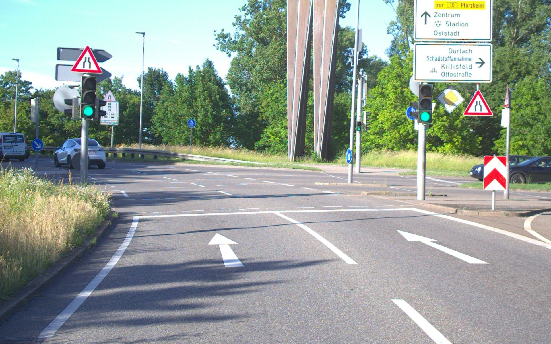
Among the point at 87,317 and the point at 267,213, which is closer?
the point at 87,317

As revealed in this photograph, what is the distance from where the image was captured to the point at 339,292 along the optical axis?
34.9ft

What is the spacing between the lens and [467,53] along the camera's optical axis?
2789 cm

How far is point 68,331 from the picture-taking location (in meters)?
8.37

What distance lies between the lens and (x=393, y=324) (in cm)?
864

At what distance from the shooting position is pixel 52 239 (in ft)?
40.2

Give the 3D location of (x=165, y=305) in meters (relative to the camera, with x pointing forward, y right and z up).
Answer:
(9.84, -1.08, -1.37)

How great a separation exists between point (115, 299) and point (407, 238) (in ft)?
25.0

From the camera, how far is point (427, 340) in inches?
314

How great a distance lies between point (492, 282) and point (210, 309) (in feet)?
12.6

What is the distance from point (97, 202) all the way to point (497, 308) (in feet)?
38.3

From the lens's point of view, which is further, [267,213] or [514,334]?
[267,213]

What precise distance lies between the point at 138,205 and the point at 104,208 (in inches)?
249

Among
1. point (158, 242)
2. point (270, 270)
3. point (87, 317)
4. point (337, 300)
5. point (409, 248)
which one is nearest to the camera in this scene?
point (87, 317)

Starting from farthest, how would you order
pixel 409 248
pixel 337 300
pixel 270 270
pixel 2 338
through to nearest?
1. pixel 409 248
2. pixel 270 270
3. pixel 337 300
4. pixel 2 338

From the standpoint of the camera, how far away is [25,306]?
9568 mm

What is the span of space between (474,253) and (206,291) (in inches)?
209

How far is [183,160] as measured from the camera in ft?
191

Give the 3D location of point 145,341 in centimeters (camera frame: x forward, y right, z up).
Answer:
(793, -104, -139)

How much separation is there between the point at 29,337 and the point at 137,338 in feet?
2.90

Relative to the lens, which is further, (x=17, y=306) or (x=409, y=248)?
(x=409, y=248)

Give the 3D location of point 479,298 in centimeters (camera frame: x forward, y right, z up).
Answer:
(1030, 216, -136)

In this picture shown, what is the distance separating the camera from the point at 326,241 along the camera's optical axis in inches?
635
